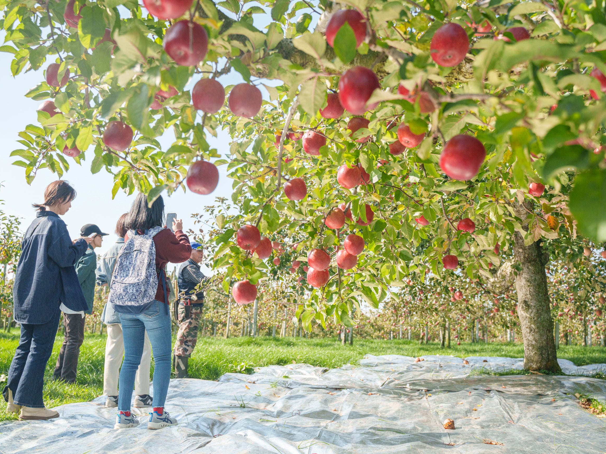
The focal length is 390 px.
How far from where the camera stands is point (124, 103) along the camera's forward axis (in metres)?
1.13

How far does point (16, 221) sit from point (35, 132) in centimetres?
1049

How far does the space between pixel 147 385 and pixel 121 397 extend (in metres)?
0.77

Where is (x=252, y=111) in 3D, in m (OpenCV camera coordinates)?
(-0.17, -0.38, 1.29)

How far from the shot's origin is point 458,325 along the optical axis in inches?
687

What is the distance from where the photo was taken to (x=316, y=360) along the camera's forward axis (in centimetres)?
690

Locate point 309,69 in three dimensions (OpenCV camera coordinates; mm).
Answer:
(18, -418, 1032)

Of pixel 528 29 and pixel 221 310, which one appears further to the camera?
pixel 221 310

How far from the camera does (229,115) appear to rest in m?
3.10

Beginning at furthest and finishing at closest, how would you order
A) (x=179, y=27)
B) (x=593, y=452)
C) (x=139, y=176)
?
1. (x=593, y=452)
2. (x=139, y=176)
3. (x=179, y=27)

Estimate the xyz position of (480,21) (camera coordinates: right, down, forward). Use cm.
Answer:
(46, -53, 101)

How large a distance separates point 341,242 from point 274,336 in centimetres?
1096

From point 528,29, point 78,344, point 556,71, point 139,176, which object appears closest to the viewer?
point 528,29

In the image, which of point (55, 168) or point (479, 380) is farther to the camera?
point (479, 380)

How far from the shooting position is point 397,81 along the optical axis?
3.33 feet

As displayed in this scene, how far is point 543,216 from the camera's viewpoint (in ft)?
8.99

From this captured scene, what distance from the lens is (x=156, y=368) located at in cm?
276

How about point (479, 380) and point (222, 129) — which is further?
point (479, 380)

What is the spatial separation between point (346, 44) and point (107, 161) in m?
1.18

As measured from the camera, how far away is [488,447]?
7.77 feet

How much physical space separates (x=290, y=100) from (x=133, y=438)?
228 cm

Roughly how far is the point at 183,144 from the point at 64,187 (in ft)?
8.71

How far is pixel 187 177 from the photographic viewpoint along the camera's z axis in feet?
4.17
